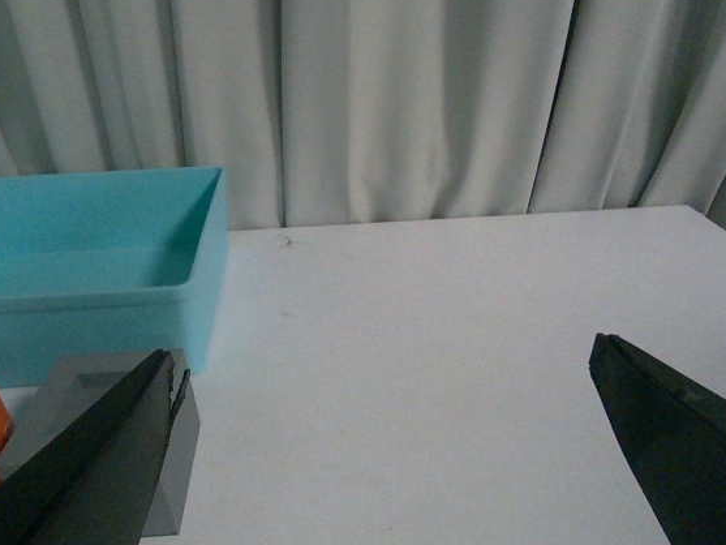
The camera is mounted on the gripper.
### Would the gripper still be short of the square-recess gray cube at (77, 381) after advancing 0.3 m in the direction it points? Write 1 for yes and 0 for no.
0

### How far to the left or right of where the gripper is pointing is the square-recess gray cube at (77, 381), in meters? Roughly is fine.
left 0.18 m

